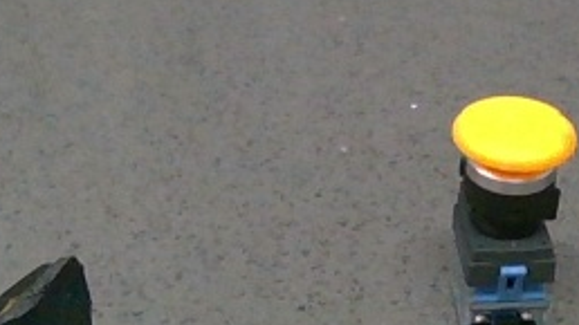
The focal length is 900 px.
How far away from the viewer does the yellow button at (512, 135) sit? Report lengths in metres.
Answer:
0.278 m
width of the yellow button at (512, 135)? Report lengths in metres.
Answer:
0.037 m
